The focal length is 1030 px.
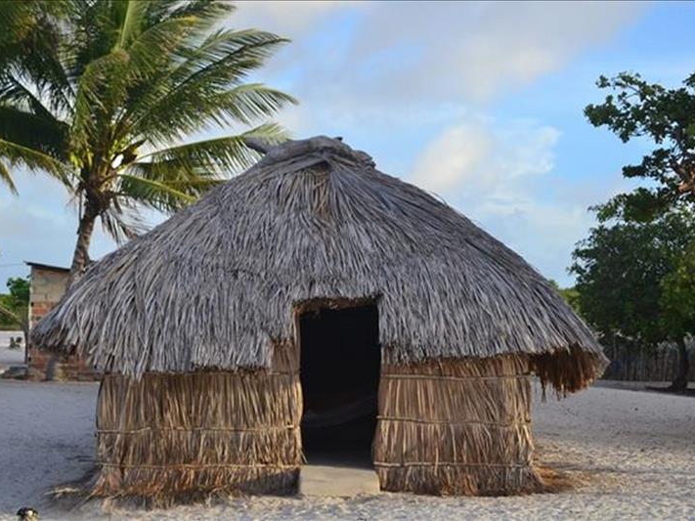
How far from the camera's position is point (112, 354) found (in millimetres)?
8798

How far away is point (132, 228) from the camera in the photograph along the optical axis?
19612 mm

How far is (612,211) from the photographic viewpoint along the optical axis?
13.2 metres

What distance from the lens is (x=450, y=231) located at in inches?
391

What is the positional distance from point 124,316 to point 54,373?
1192 centimetres

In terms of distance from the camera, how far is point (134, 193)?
1807cm

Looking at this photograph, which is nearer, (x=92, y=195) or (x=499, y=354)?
(x=499, y=354)

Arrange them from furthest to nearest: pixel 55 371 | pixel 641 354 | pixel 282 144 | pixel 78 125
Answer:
1. pixel 641 354
2. pixel 55 371
3. pixel 78 125
4. pixel 282 144

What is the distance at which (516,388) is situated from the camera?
9.23m

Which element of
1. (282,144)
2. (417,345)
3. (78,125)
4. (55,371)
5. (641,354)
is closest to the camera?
(417,345)

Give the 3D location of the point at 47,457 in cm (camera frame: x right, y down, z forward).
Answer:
(-361, 238, 1234)

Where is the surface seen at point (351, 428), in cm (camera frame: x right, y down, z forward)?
(5, 205, 1256)

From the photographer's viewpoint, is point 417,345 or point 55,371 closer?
point 417,345

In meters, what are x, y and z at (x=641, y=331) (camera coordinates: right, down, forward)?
(6.59, 1.60, 23.05)

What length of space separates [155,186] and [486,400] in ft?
32.8

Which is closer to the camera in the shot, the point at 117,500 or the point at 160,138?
the point at 117,500

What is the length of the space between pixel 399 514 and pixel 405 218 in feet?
9.95

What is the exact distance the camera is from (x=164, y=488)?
29.3ft

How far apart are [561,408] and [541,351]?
9.75 m

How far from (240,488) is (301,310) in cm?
165

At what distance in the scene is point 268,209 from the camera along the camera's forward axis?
9956 millimetres

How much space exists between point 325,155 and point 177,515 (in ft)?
13.4

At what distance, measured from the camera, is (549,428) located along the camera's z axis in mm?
14873
